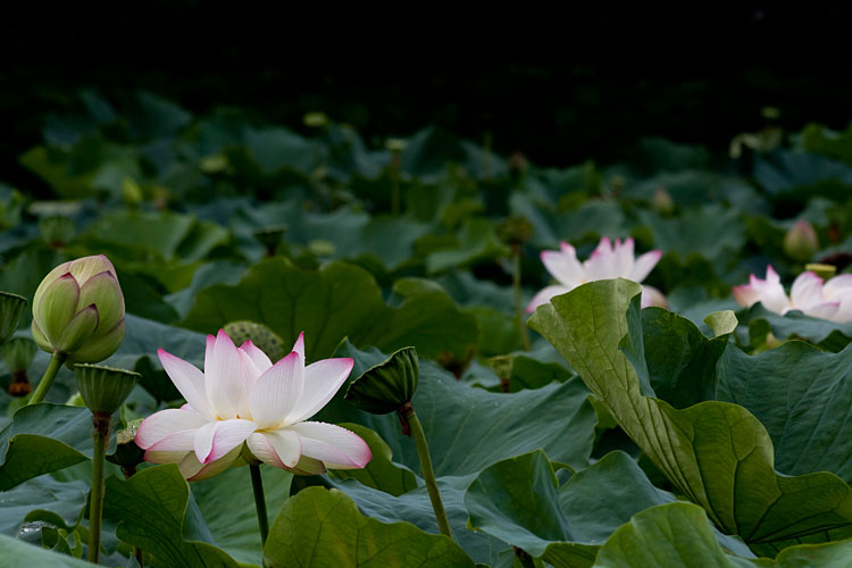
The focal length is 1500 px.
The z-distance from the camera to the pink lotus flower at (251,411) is 4.3 feet.
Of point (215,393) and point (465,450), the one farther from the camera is point (465,450).
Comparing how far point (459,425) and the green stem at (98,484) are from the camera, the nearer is the green stem at (98,484).
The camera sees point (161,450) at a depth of 4.3 feet.
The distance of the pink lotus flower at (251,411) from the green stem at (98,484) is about 0.5 feet.
